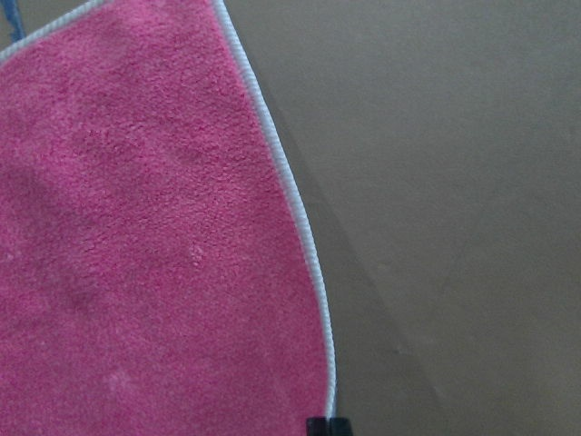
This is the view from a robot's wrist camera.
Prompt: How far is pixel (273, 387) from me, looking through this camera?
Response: 18.9cm

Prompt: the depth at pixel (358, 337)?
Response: 18.4cm

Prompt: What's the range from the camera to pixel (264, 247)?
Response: 19.1cm

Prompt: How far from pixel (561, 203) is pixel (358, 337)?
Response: 10.0cm

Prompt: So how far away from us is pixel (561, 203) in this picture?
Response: 16.9cm

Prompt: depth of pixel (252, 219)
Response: 19.2cm

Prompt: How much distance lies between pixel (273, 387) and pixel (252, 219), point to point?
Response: 7.6cm

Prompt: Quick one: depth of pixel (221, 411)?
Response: 19.3cm

